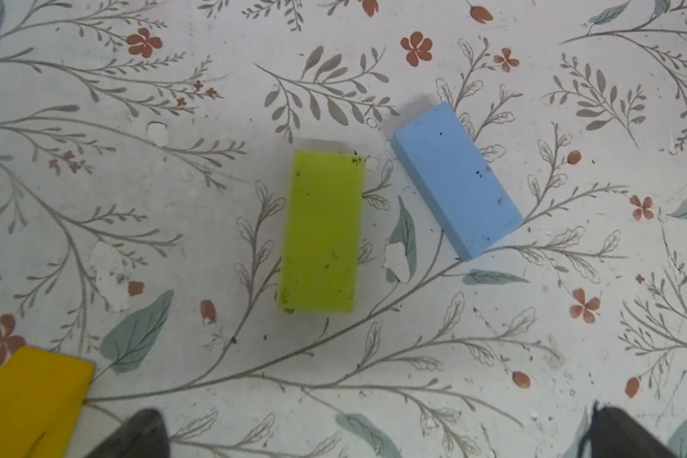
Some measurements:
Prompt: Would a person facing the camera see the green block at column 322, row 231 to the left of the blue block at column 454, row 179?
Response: No

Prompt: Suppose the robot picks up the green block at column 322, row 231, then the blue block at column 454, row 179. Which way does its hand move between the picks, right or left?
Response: Right

